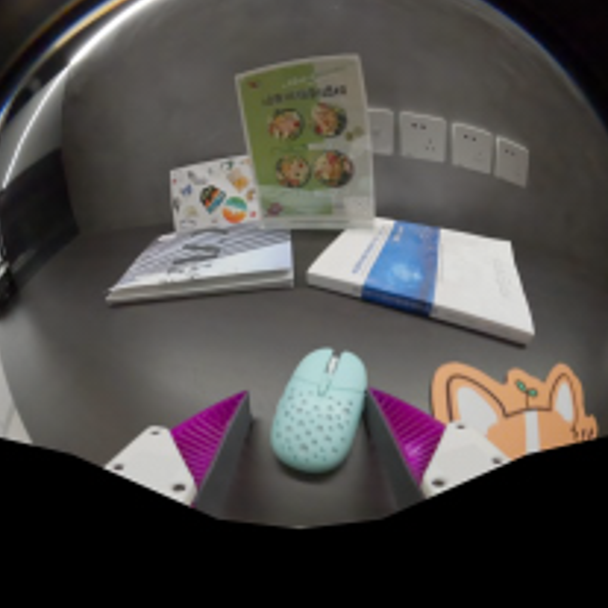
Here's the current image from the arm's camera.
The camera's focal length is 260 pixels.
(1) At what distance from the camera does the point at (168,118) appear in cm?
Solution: 41.8 centimeters
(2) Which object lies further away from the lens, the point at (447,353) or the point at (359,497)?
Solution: the point at (447,353)
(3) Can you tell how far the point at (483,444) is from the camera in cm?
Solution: 6.7 centimeters
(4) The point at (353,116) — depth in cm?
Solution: 31.0 centimeters
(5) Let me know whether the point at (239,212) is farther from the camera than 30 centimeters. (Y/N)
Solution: Y
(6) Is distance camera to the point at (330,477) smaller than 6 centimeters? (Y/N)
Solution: N
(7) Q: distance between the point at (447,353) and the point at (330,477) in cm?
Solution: 16.5 centimeters
